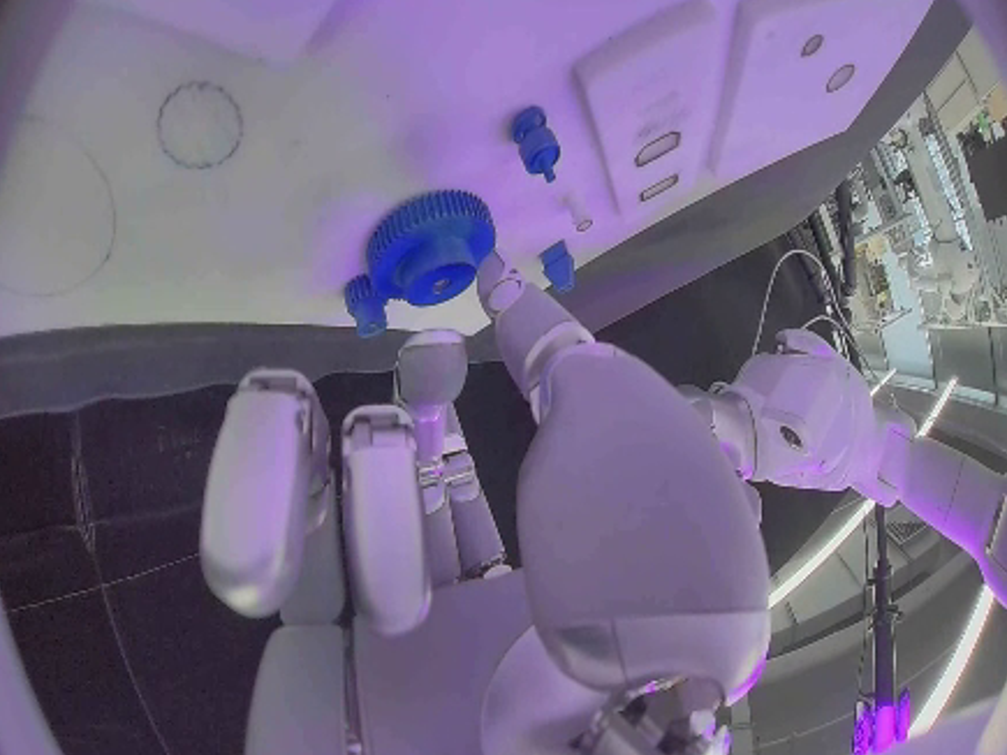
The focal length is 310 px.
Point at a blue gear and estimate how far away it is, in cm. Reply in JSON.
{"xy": [427, 251], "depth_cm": 12.0}
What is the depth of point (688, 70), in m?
0.08
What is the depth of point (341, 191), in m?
0.09
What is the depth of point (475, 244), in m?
0.14
